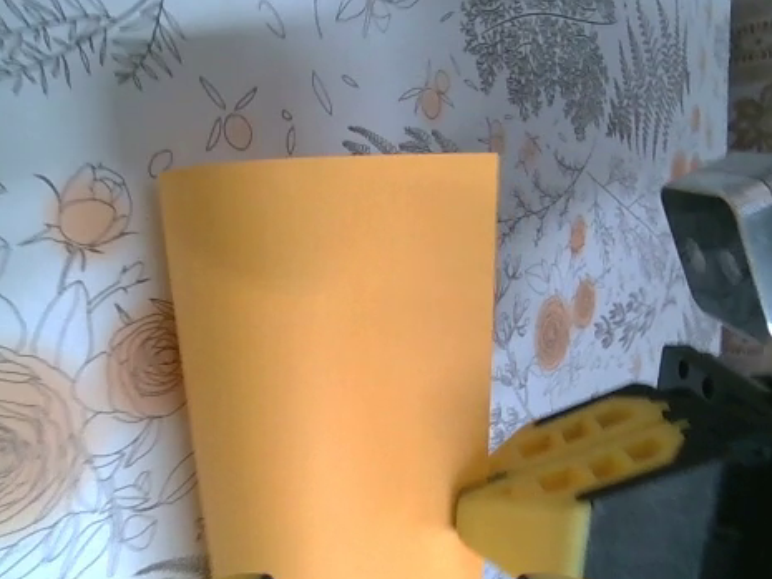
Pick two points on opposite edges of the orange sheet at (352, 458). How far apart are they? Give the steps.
True span ≈ 7.2 cm
Edges: (198, 458), (470, 458)
Span in pixels = 470 − 198 = 272 px
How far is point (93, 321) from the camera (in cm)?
14.7
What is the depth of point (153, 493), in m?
0.164
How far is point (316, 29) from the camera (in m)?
0.188
